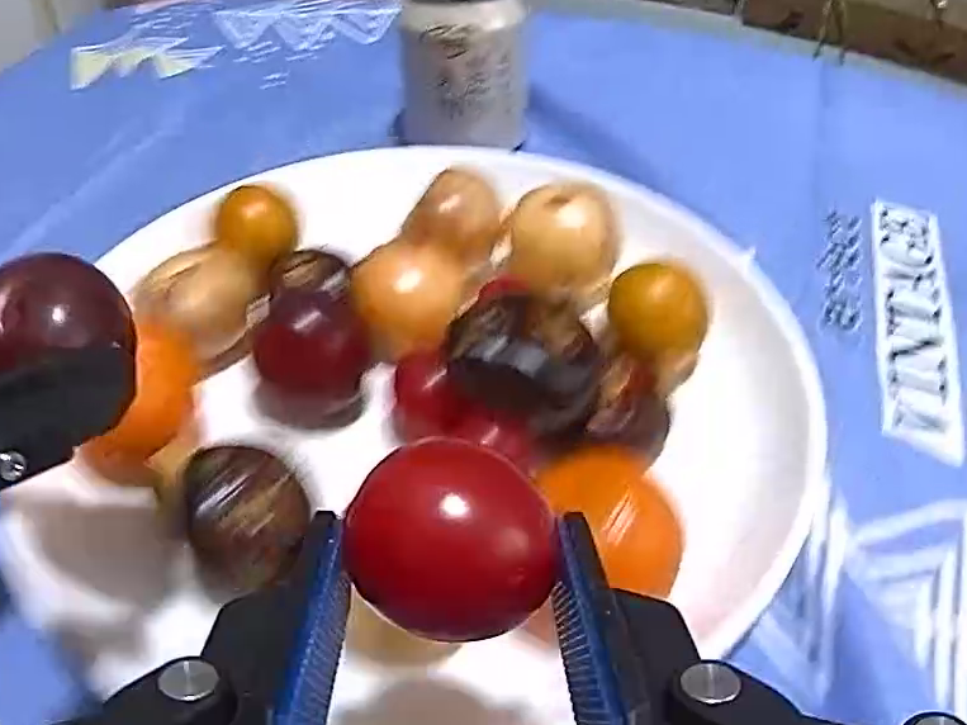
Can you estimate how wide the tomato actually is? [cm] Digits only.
3.2
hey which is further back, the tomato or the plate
plate
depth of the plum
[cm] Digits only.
14.0
